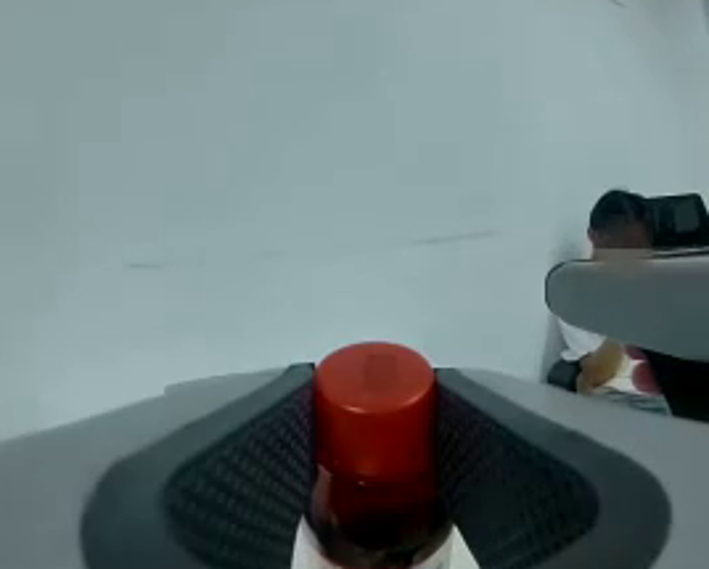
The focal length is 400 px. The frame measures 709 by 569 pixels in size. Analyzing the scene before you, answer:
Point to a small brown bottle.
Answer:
[376,504]

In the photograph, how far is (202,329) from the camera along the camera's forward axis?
86.3 centimetres

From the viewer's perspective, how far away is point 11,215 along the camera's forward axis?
2.164 feet

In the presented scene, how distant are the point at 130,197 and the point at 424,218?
72.3cm

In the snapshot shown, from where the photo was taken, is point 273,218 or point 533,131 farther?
point 533,131

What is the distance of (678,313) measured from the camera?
0.10 metres

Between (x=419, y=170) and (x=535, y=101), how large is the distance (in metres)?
0.59

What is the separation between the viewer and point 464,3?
103.7 centimetres

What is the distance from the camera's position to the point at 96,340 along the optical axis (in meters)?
0.77

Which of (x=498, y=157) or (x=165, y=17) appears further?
(x=498, y=157)

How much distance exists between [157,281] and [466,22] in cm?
115.4

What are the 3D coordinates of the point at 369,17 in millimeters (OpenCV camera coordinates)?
(34, -711, 909)

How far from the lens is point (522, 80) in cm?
117.5

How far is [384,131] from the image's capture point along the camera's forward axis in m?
0.98

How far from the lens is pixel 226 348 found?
2.923 feet

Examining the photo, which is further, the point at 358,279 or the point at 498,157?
the point at 498,157

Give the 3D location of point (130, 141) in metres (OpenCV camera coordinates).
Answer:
(-0.471, -0.276, 0.736)

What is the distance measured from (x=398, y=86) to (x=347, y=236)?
1.432 ft
